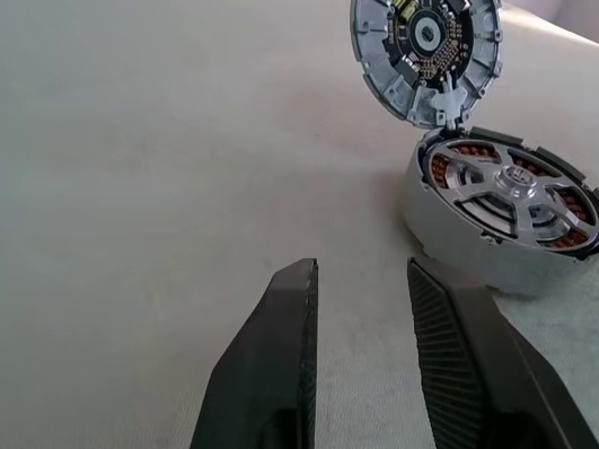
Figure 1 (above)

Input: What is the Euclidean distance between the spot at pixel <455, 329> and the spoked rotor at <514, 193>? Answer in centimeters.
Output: 14.4cm
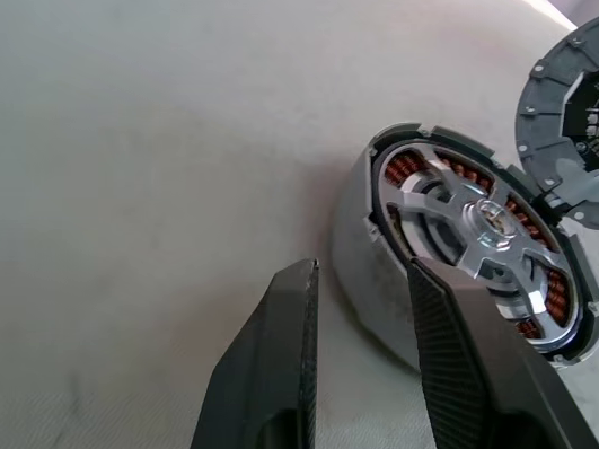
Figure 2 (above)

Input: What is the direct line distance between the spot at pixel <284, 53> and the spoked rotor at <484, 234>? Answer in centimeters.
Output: 13.8cm
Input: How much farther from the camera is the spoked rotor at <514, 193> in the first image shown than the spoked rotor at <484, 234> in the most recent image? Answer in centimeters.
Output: 4.8cm
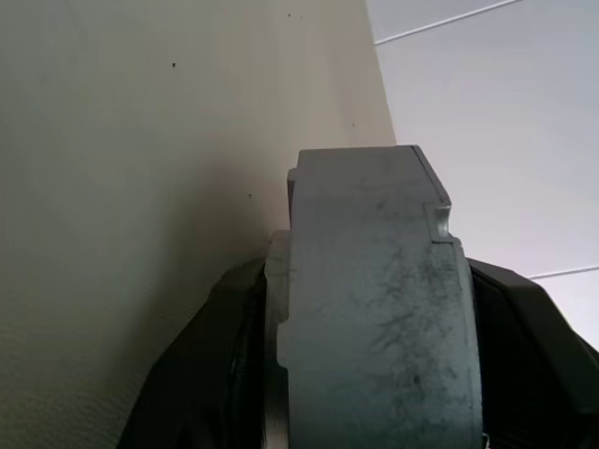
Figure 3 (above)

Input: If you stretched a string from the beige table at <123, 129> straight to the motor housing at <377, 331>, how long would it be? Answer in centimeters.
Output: 6.4cm
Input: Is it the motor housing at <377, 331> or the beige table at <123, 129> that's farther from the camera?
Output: the beige table
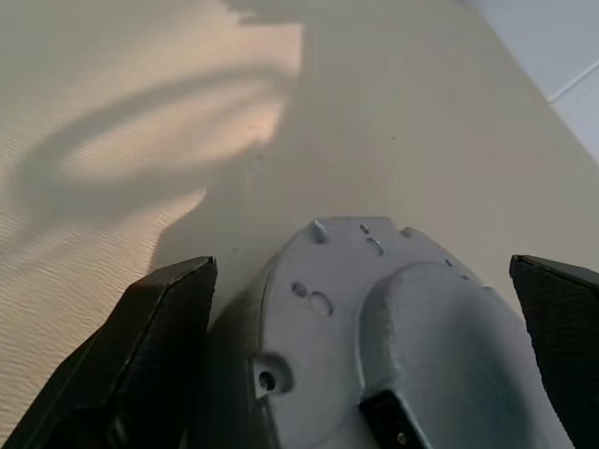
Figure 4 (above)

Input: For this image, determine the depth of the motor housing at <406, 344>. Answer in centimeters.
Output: 7.7cm
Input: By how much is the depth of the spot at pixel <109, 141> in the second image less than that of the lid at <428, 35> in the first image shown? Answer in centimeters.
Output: 6.6cm
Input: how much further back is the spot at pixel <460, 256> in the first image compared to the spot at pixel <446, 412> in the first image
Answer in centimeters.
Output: 10.7cm
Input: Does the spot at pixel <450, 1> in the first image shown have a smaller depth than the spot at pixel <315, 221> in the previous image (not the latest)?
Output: no
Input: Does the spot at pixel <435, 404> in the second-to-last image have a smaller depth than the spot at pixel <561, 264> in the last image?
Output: yes
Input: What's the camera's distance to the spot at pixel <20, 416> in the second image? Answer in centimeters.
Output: 9.0cm
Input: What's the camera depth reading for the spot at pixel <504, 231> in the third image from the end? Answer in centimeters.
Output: 14.9cm
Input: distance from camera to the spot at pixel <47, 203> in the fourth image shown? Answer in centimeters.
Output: 10.7cm
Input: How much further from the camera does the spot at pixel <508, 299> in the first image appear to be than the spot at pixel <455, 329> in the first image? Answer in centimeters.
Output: 12.4cm
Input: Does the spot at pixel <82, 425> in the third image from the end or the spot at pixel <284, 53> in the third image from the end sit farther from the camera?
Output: the spot at pixel <284, 53> in the third image from the end
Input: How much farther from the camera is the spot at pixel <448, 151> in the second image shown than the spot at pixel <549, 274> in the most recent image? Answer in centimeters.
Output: 8.3cm
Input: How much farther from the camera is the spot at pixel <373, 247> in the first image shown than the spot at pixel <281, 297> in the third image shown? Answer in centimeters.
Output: 12.3cm
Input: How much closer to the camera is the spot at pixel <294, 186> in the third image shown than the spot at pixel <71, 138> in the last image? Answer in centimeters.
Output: 3.3cm
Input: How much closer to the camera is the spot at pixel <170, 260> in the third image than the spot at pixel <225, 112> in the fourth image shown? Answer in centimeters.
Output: 6.9cm
